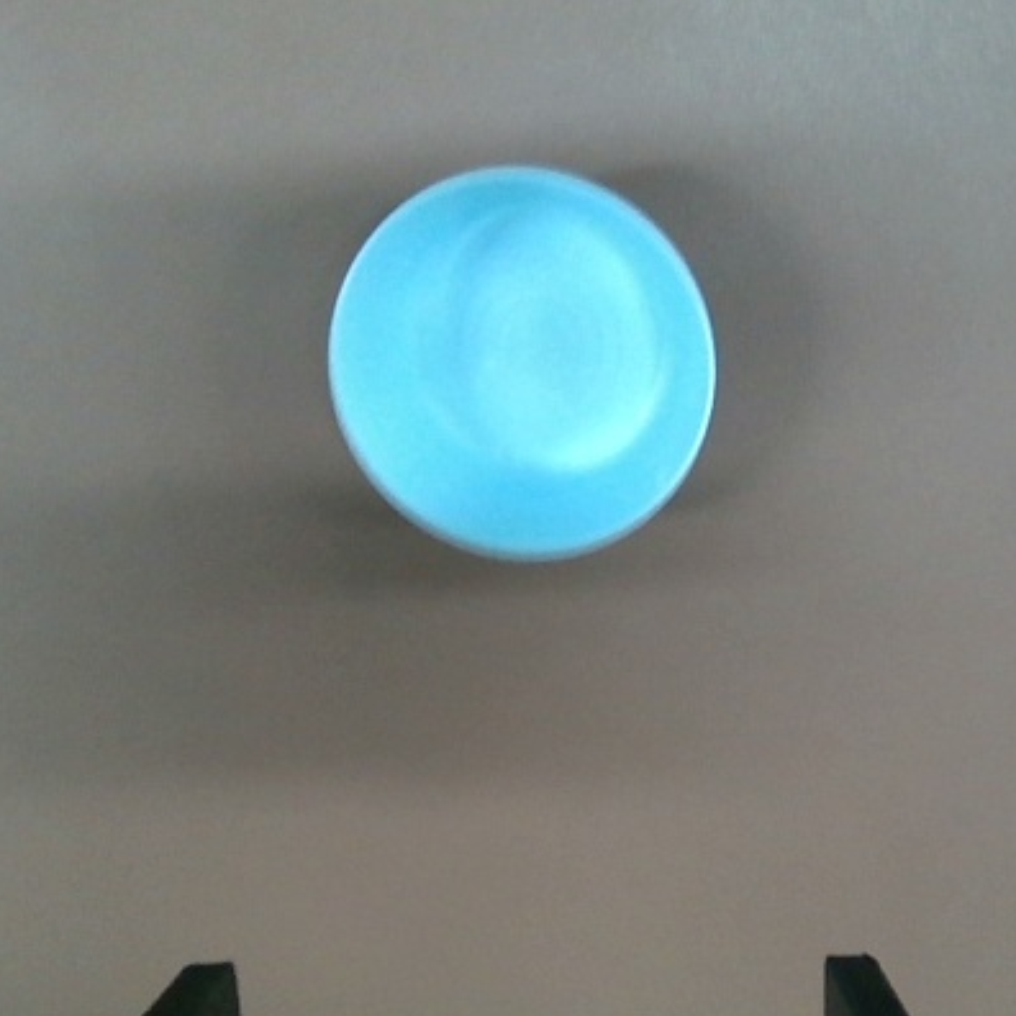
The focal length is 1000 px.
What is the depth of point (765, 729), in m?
0.41
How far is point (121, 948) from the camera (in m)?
0.50
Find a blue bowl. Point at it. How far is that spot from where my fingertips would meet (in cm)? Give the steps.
Where the fingertips would meet: pixel (533, 976), depth ~ 16.4 cm
Blue bowl: pixel (522, 329), depth ~ 34.5 cm
Ahead = object depth - fingertip depth = 34.5 - 16.4 = 18.1 cm
Right of the fingertips ~ -1.6 cm
Down from the fingertips ~ -15.9 cm
Straight-line distance = sqrt(ahead**2 + right**2 + down**2) = sqrt(18.1**2 + (-1.6)**2 + (-15.9)**2) = 24.1 cm
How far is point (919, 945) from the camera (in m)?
0.46
